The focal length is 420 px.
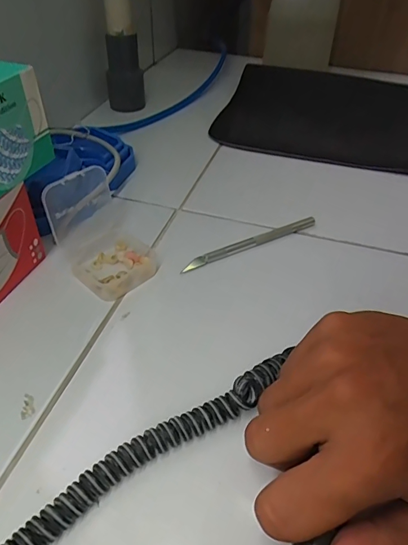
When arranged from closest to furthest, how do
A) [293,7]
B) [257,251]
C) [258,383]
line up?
[258,383]
[257,251]
[293,7]

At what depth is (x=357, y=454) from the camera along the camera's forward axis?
16.8 cm

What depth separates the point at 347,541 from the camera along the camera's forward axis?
169 millimetres

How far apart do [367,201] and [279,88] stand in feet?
0.70

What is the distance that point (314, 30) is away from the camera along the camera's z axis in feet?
1.98

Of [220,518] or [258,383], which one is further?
[258,383]

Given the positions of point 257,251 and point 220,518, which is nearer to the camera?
point 220,518

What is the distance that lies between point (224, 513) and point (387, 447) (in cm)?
9.3

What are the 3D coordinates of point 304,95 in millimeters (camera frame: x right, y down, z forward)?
(147, -261, 618)

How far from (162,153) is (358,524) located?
0.45 m

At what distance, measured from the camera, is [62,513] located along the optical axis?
202 mm

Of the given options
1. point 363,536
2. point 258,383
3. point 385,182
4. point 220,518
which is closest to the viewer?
point 363,536

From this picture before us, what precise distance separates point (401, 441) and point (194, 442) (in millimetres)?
113

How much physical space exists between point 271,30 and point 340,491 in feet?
2.21

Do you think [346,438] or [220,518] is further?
[220,518]

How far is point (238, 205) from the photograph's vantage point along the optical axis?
581 mm

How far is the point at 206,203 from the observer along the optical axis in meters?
0.60

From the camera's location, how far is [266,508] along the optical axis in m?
0.18

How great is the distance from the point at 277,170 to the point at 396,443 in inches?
15.60

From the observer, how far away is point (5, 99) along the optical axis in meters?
0.24

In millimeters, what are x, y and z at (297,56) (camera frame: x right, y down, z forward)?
(149, -345, 671)

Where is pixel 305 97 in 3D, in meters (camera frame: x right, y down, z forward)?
(0.155, -0.267, 0.641)

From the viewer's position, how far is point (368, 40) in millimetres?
643
